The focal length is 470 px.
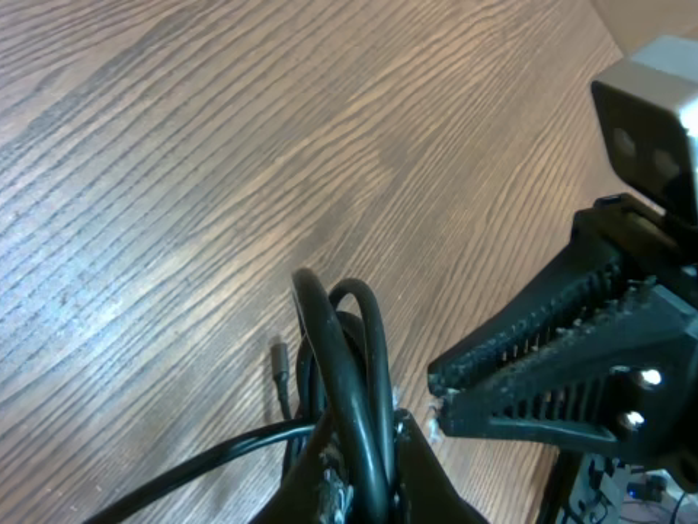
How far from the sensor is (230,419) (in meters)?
0.29

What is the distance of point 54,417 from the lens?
248 millimetres

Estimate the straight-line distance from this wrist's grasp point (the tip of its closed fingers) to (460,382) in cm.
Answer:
7.4

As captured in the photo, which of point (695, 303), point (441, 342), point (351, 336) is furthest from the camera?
point (441, 342)

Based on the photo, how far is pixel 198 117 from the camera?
326mm

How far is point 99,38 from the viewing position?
0.997 feet

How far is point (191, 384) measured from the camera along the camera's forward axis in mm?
285

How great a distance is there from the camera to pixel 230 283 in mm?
311

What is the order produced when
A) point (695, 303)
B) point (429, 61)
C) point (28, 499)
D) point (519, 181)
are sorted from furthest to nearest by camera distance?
1. point (519, 181)
2. point (429, 61)
3. point (28, 499)
4. point (695, 303)

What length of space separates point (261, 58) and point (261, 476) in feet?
0.96

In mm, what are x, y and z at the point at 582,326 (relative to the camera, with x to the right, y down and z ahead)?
(72, 20, 141)

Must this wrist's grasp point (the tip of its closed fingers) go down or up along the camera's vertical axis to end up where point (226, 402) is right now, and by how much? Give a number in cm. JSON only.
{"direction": "down", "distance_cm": 5.2}

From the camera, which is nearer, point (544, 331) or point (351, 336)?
point (351, 336)

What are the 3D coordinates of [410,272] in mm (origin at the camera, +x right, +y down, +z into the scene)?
(52, 9, 391)

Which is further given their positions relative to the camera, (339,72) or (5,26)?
(339,72)

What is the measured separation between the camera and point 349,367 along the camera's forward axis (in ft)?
0.27

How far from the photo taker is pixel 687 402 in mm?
141

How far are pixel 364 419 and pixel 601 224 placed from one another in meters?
0.13

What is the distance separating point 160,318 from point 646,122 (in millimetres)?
260

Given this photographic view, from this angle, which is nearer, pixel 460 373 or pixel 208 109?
pixel 460 373

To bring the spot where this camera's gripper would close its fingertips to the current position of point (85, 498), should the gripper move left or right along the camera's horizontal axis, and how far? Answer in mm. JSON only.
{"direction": "left", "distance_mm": 139}

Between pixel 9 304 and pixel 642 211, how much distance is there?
0.972 ft

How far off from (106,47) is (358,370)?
30.9 cm

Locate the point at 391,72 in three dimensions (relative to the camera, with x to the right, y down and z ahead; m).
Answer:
(0.040, -0.175, 0.433)

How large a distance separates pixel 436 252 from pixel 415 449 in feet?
1.14

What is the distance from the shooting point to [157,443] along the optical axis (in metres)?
0.27

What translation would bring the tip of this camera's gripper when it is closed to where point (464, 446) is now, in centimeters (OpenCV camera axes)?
(9.0, 11.6, 28.4)
